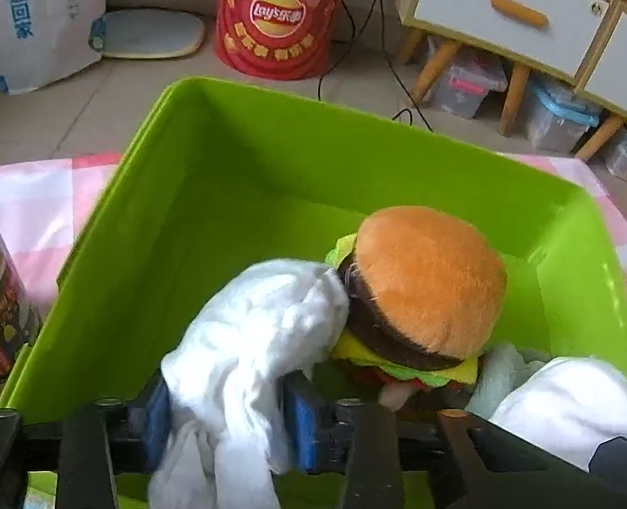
Behind the white cloth located at (253, 338), at a greater camera distance, sits the spot at (285, 28), by 71.9 cm.
The segment joining the white cloth located at (253, 338) and the spot at (274, 350) has a length of 0.7 cm.
In this image, the depth of the green bin located at (272, 157) is roughly 26.2 cm.
As far as I can tell, the red bucket located at (285, 9) is 81.4 cm from the camera.
The segment joining the spot at (267, 424) and the plush burger located at (424, 293) has a length of 8.1 cm.
The depth gap between the plush burger located at (424, 293) and the farther spot at (327, 82) is 77.1 cm.
